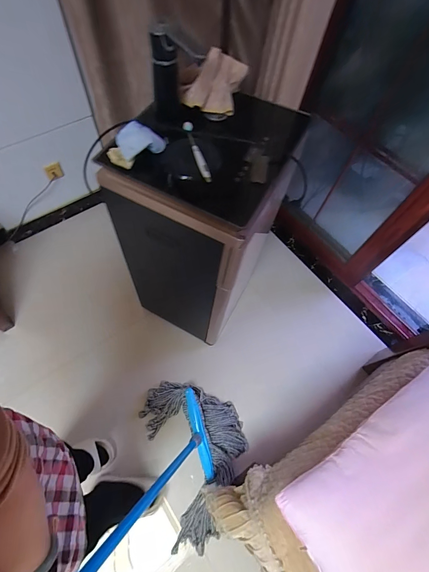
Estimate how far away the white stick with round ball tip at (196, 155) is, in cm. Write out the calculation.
Edges: (185, 122), (209, 183)
True span ≈ 14.5 cm
Span in pixels = √((209 − 185)² + (183 − 122)²) = 66 px
Focal length ≈ 300 px
Depth = focal length × true span / span in pixels = 300 × 14.5 / 66 = 65.9 cm
